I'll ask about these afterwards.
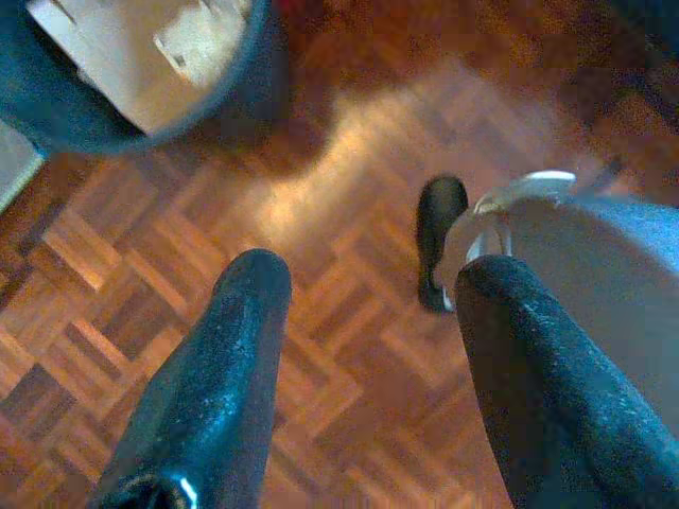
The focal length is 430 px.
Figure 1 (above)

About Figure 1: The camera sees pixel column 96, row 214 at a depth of six hundred eighty-seven millimetres.
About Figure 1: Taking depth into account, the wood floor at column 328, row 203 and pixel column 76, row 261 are four hundred twenty-four millimetres apart.
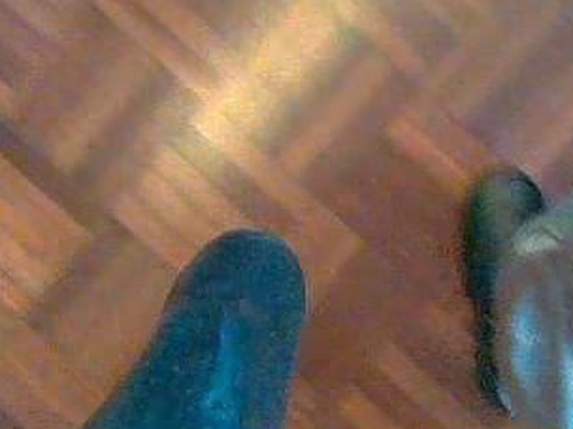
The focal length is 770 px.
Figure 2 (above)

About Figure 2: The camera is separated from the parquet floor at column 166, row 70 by six hundred fifty-seven millimetres.
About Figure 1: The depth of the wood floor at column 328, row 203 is six hundred forty-one millimetres.
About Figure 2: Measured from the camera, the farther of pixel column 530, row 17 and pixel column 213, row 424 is pixel column 530, row 17.
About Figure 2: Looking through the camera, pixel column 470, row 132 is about six hundred thirteen millimetres away.
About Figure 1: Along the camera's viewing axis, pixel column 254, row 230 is six hundred fifty-eight millimetres out.
